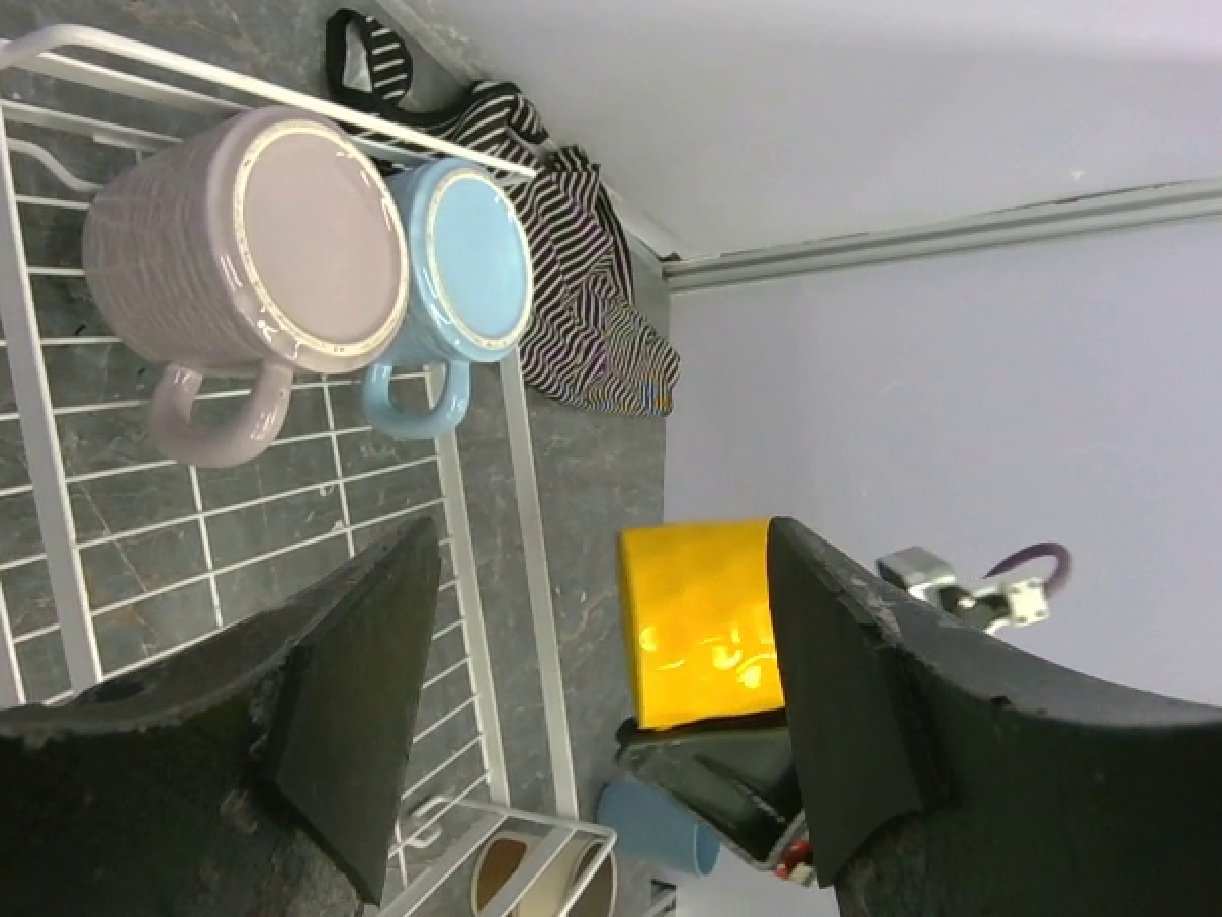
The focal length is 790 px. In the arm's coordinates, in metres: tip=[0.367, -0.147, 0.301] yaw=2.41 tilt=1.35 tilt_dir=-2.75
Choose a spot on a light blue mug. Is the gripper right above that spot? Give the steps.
Light blue mug: at (470, 260)
Spot straight below the gripper: (43, 554)
Error right in the picture ≈ 0.164 m
Error up in the picture ≈ 0.148 m
Picture right, in the arm's axes = (cos(yaw), sin(yaw)) = (cos(2.41), sin(2.41)) = (-0.744, 0.668)
Picture up, in the arm's axes = (-sin(yaw), cos(yaw)) = (-0.668, -0.744)
Move = error right · picture right + error up · picture up = 0.164 · (-0.744, 0.668) + 0.148 · (-0.668, -0.744) = (-0.221, -0.001) m
Target = tip + move = (0.367, -0.147) + (-0.221, -0.001) = (0.146, -0.148) m
Length of the move = √((-0.221)² + (-0.001)²) = 0.221 m
Lined up (within 0.02 m)? 0.221 ≥ 0.02, so no
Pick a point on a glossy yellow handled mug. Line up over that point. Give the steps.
Glossy yellow handled mug: at (694, 592)
Spot straight below the gripper: (43, 554)
Error right in the picture ≈ 0.177 m
Error up in the picture ≈ -0.013 m
Picture right, in the arm's axes = (cos(yaw), sin(yaw)) = (cos(2.41), sin(2.41)) = (-0.744, 0.668)
Picture up, in the arm's axes = (-sin(yaw), cos(yaw)) = (-0.668, -0.744)
Move = error right · picture right + error up · picture up = 0.177 · (-0.744, 0.668) + (-0.013) · (-0.668, -0.744) = (-0.123, 0.128) m
Target = tip + move = (0.367, -0.147) + (-0.123, 0.128) = (0.244, -0.019) m
Length of the move = √((-0.123)² + 0.128²) = 0.178 m
Lined up to begin with (within 0.02 m)? 0.178 ≥ 0.02, so no
